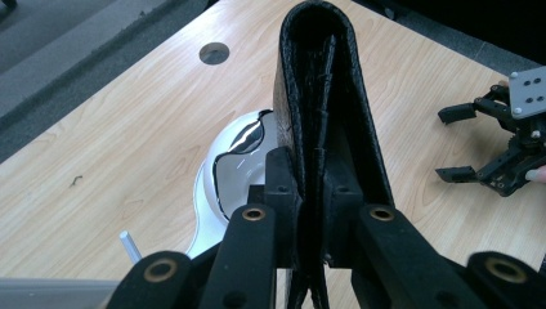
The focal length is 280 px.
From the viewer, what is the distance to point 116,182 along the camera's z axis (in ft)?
1.174

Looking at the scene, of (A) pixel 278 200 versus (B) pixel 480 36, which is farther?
(B) pixel 480 36

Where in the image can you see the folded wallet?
[322, 97]

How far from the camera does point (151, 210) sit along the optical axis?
34.2 cm

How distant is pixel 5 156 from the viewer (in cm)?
102.7

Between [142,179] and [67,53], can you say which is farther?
[67,53]

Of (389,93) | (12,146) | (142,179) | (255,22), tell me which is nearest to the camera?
(142,179)

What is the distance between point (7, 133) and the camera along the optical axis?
106.8 cm

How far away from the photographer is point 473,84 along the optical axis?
16.59 inches

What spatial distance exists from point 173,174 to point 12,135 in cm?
112.2

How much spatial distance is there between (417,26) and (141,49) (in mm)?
1275

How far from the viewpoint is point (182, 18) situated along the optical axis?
1331 millimetres

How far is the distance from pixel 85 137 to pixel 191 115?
0.148 m

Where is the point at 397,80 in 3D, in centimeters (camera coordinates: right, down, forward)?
(18.9, -11.4, 42.6)

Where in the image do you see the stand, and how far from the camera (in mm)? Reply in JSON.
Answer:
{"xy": [222, 179], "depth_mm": 251}

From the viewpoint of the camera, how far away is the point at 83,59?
1220mm

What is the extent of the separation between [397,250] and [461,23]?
1517 millimetres

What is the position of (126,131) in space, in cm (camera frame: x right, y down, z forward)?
(-20.5, -3.2, 39.0)

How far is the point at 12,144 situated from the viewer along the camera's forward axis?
104.8 cm
